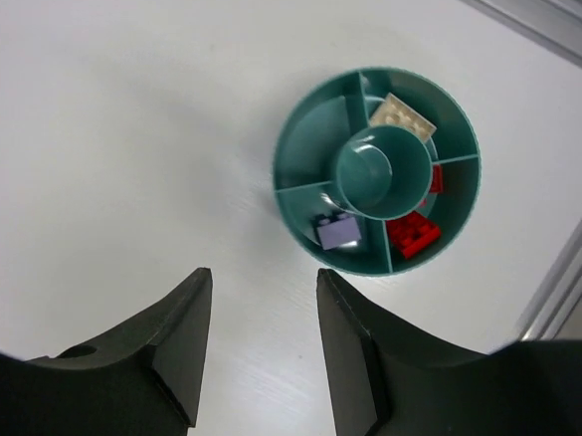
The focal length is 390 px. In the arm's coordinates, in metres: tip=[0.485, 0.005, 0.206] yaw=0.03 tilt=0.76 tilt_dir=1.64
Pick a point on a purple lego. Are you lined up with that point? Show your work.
Purple lego: at (339, 230)
Where the gripper would land if it went straight down: (275, 220)
Error right in the image: about 0.053 m
Error up in the image: about -0.003 m
Image right, in the arm's axes = (cos(yaw), sin(yaw)) = (cos(0.03), sin(0.03)) = (1.000, 0.030)
Image up, in the arm's axes = (-sin(yaw), cos(yaw)) = (-0.030, 1.000)
Move = error right * image right + error up * image up = 0.053 * (1.000, 0.030) + (-0.003) * (-0.030, 1.000) = (0.053, -0.001) m
Goal = tip + move = (0.485, 0.005) + (0.053, -0.001) = (0.538, 0.004) m
Length of the move = sqrt(0.053^2 + (-0.001)^2) = 0.053 m
Lined up (within 0.02 m)? 0.053 >= 0.02, so no
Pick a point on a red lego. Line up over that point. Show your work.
Red lego: at (413, 231)
Where the gripper would land if it went straight down: (275, 220)
Error right in the image: about 0.106 m
Error up in the image: about -0.001 m
Image right, in the arm's axes = (cos(yaw), sin(yaw)) = (cos(0.03), sin(0.03)) = (1.000, 0.030)
Image up, in the arm's axes = (-sin(yaw), cos(yaw)) = (-0.030, 1.000)
Move = error right * image right + error up * image up = 0.106 * (1.000, 0.030) + (-0.001) * (-0.030, 1.000) = (0.106, 0.002) m
Goal = tip + move = (0.485, 0.005) + (0.106, 0.002) = (0.591, 0.007) m
Length of the move = sqrt(0.106^2 + 0.002^2) = 0.106 m
Lined up to begin with (within 0.02 m)? 0.106 >= 0.02, so no
